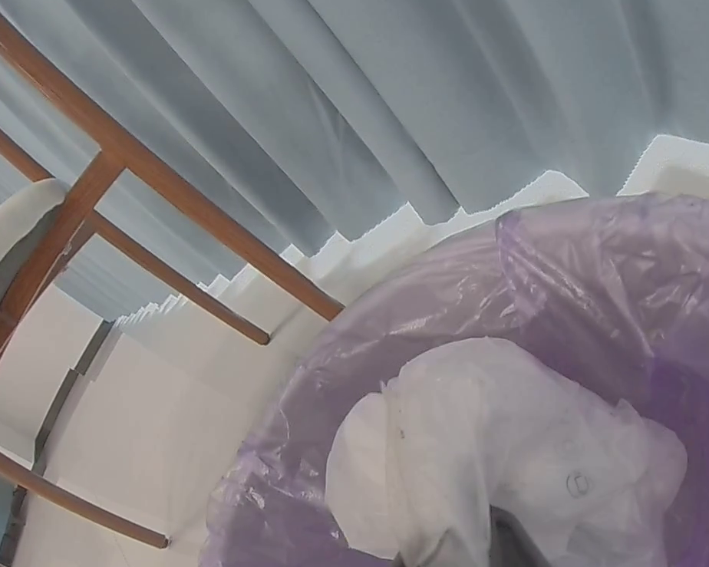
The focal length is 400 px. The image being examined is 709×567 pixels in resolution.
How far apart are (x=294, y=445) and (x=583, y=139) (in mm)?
375

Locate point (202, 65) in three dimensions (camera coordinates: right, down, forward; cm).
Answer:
(-22.7, -30.2, 53.7)

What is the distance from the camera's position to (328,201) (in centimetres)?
68.4

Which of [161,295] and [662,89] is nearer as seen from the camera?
[662,89]

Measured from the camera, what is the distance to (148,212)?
104.5cm

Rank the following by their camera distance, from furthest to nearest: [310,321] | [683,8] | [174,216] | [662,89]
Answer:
[174,216]
[310,321]
[662,89]
[683,8]

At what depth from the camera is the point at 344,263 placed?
2.493ft

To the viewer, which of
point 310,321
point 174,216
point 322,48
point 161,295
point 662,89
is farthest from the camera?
point 161,295

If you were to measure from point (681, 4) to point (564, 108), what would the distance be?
0.168 meters

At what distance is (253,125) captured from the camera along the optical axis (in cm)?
59.9

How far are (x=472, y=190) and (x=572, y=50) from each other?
25.2cm

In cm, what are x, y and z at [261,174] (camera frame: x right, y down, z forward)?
(-16.4, -18.5, 69.5)

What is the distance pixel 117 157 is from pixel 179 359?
0.888 meters

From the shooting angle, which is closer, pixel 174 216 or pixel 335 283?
pixel 335 283

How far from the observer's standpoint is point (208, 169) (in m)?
0.749

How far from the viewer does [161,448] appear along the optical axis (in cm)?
89.9

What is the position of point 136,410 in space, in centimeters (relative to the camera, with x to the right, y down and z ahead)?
(-70.1, 37.7, 120.1)

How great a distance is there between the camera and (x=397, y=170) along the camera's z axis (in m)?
0.529

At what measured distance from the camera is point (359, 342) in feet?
0.570

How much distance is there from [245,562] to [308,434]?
0.059 meters

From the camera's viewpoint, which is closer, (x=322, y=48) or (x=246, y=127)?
(x=322, y=48)

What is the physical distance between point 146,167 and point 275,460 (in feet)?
1.011

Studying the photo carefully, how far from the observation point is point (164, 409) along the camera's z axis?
3.361 feet
